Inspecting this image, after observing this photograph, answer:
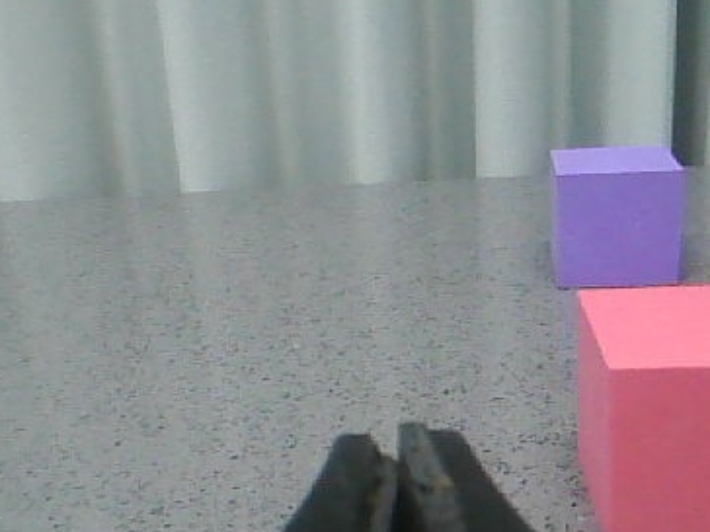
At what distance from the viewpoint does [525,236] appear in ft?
1.868

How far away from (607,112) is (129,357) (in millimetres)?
437

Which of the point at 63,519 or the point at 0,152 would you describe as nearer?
the point at 63,519

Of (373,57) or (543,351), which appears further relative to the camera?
(373,57)

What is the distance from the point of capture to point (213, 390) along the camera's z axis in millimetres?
399

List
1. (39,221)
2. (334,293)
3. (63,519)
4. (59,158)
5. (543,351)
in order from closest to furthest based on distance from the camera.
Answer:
1. (63,519)
2. (543,351)
3. (334,293)
4. (39,221)
5. (59,158)

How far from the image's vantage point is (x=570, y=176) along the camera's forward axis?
461 mm

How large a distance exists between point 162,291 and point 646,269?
25.7 centimetres

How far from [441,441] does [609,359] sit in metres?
0.152

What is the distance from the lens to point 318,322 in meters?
0.462

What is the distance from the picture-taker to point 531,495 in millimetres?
303

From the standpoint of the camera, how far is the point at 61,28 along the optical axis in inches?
28.55

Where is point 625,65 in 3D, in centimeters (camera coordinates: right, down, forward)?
(20.1, -14.9, 70.6)

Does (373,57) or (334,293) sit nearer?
(334,293)

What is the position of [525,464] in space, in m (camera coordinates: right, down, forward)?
(0.058, 0.068, 0.322)

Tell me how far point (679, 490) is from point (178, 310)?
0.980 feet

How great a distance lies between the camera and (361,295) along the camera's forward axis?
0.496m

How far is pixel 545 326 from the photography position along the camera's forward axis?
0.437m

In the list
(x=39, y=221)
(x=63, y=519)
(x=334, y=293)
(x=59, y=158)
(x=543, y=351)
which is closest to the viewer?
(x=63, y=519)

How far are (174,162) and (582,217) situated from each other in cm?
38.5

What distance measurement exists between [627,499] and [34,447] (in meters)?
0.220

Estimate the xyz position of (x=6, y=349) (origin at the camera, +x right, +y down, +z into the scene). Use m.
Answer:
(-0.164, 0.040, 0.461)

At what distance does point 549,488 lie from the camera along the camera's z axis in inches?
12.11
